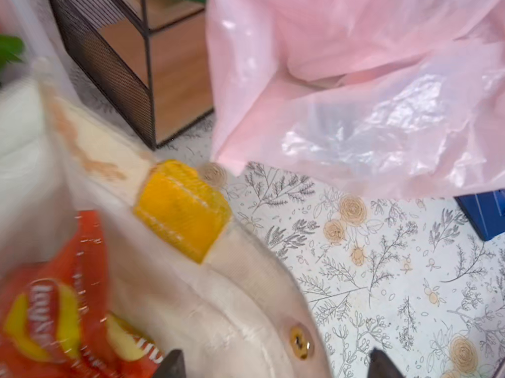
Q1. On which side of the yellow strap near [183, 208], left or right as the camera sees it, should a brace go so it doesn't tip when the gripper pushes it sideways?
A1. Left

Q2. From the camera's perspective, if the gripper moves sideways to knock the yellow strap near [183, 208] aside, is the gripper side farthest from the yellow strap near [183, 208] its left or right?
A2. Right

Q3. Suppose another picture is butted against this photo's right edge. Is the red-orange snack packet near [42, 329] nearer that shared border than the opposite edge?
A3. No

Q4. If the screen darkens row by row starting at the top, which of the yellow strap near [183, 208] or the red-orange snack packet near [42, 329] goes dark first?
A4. The yellow strap

